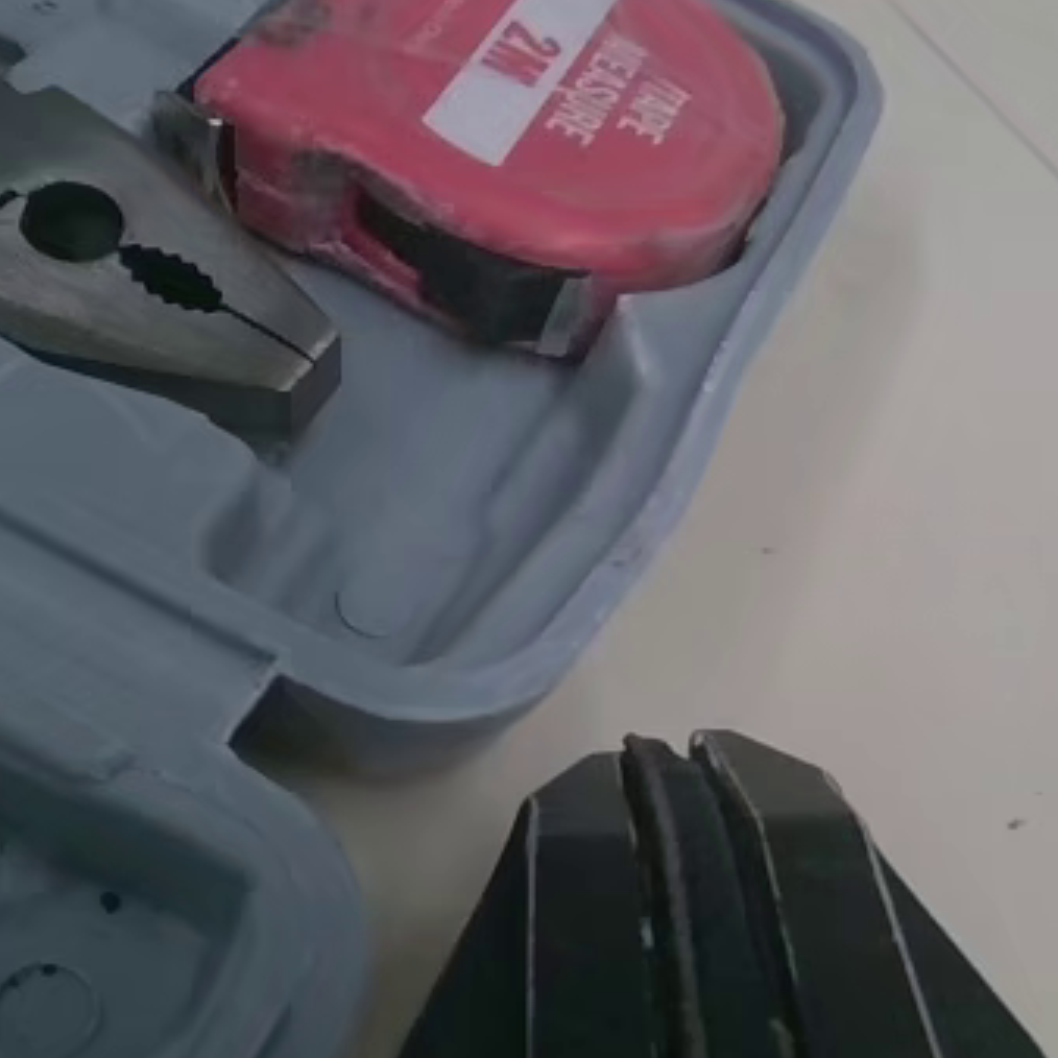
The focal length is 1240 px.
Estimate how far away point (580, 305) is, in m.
0.130
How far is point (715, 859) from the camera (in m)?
0.071
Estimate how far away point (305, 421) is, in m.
0.119
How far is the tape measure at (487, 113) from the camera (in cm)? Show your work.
Physical size ≈ 5.6 cm
Edges: (271, 9), (739, 235)
Size in the image = √((739 − 271)² + (235 − 9)²) = 520 px
Distance = focal length × physical size ÷ size in the image = 1240 × 5.6 ÷ 520 = 13.4 cm
